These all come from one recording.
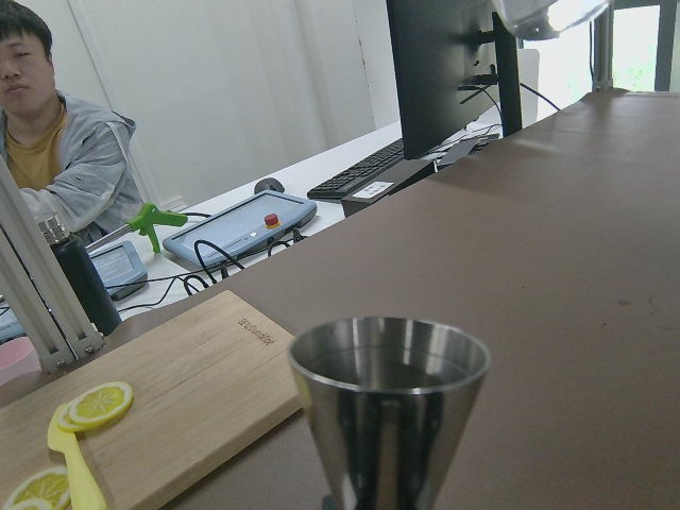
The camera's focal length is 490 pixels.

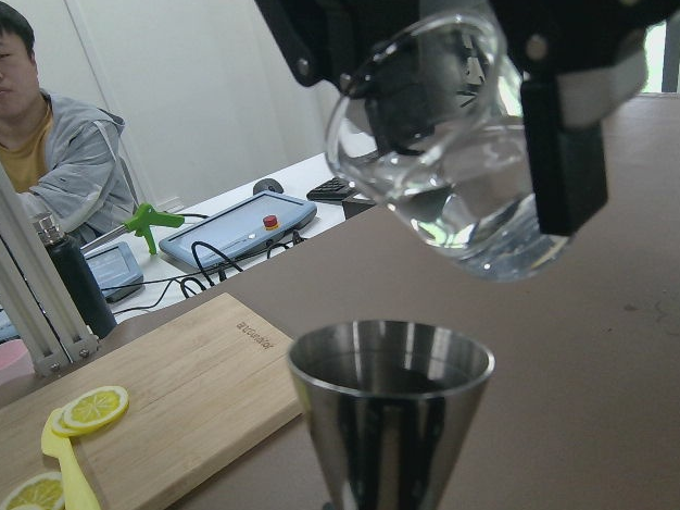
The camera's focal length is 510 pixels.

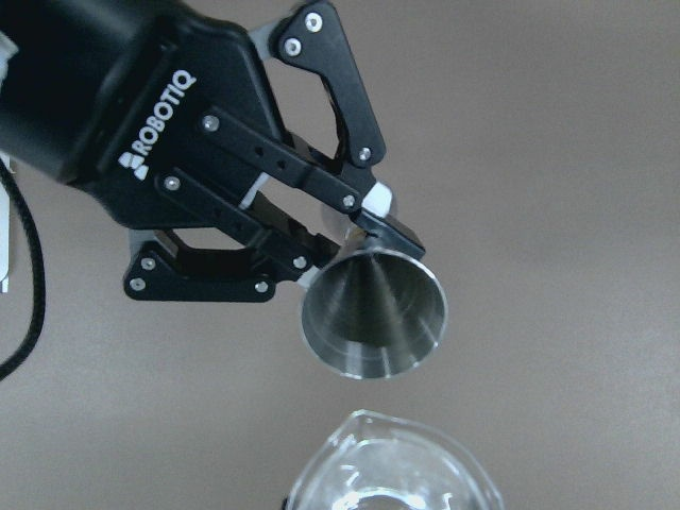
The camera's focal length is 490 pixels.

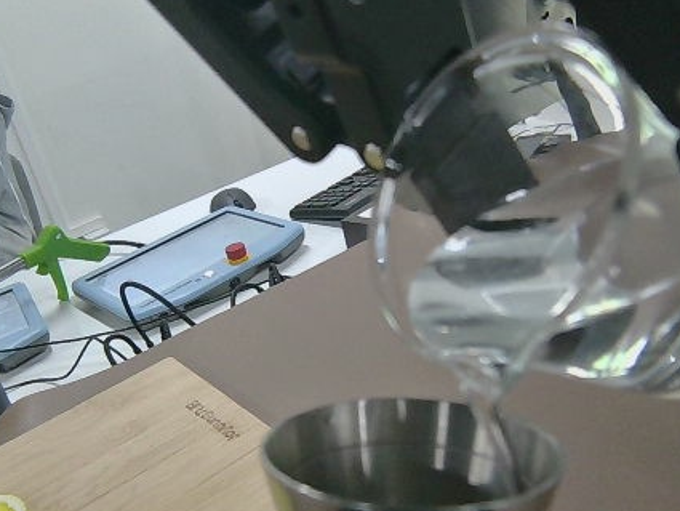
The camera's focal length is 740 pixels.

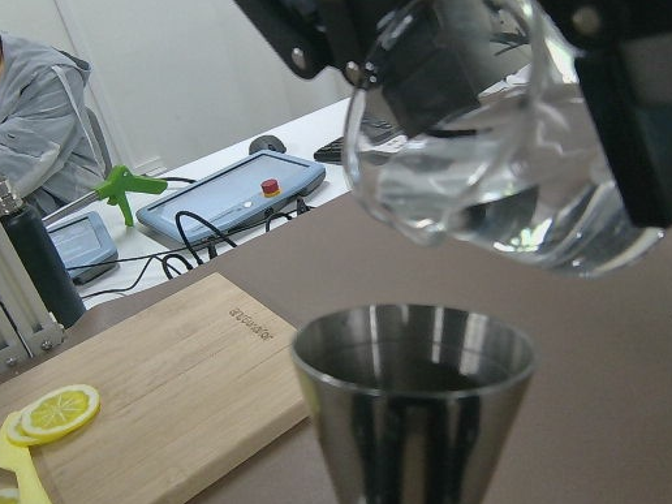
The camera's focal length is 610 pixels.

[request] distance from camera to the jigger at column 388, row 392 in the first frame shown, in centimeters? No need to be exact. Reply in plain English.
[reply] In camera coordinates, the jigger at column 388, row 392 in the first frame shown has a depth of 10 centimeters.
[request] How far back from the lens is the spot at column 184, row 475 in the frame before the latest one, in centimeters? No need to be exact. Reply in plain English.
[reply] The image puts the spot at column 184, row 475 in the frame before the latest one at a depth of 48 centimeters.
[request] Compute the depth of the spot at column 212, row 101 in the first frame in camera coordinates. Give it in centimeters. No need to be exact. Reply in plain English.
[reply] The distance between the lens and the spot at column 212, row 101 in the first frame is 258 centimeters.
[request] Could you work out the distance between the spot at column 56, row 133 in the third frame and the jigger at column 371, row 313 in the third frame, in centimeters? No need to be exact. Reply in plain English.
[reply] A string stretched from the spot at column 56, row 133 in the third frame to the jigger at column 371, row 313 in the third frame would measure 12 centimeters.
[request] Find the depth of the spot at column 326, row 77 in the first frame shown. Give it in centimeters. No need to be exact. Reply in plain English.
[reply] The distance from the camera to the spot at column 326, row 77 in the first frame shown is 247 centimeters.
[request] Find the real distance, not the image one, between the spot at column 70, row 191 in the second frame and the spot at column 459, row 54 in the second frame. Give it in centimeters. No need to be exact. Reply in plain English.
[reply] The spot at column 459, row 54 in the second frame lies at a distance from the spot at column 70, row 191 in the second frame of about 123 centimeters.
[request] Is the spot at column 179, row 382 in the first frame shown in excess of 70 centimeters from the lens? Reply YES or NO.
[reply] NO
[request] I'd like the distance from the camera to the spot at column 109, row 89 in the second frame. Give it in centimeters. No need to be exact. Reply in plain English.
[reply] Measured from the camera, the spot at column 109, row 89 in the second frame is 230 centimeters away.
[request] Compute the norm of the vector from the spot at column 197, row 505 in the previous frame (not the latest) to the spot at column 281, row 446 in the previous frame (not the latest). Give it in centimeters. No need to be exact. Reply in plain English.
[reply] A string stretched from the spot at column 197, row 505 in the previous frame (not the latest) to the spot at column 281, row 446 in the previous frame (not the latest) would measure 36 centimeters.
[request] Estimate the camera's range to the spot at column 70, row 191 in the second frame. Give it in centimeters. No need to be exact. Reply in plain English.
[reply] The spot at column 70, row 191 in the second frame appears at a camera distance of 117 centimeters.
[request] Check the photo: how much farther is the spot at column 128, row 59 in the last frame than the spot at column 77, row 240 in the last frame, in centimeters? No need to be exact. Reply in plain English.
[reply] The camera's distance to the spot at column 128, row 59 in the last frame is greater than its distance to the spot at column 77, row 240 in the last frame by 138 centimeters.
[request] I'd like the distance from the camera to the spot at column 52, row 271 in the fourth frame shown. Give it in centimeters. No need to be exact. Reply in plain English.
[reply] The camera sees the spot at column 52, row 271 in the fourth frame shown at a depth of 108 centimeters.
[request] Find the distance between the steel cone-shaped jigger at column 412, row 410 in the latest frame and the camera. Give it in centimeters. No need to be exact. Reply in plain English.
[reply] The z-distance from the camera to the steel cone-shaped jigger at column 412, row 410 in the latest frame is 10 centimeters.
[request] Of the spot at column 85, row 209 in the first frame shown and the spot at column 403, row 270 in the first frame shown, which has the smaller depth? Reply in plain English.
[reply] Weighing the spot at column 85, row 209 in the first frame shown against the spot at column 403, row 270 in the first frame shown for camera distance, the nearer is the spot at column 403, row 270 in the first frame shown.
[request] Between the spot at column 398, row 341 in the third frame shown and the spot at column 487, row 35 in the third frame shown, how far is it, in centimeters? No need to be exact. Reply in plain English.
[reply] The distance of the spot at column 487, row 35 in the third frame shown from the spot at column 398, row 341 in the third frame shown is about 30 centimeters.
